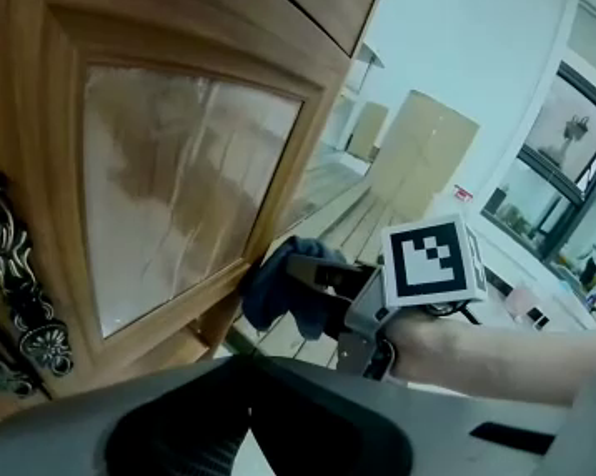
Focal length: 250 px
Q: How far from the camera would you say the spot at pixel (290, 192) is (centimetres)?
A: I'd say 27.4 cm.
Q: Where in the image do you see the cloth, and how far from the camera (in centimetres)?
A: (283, 287), 29.5 cm
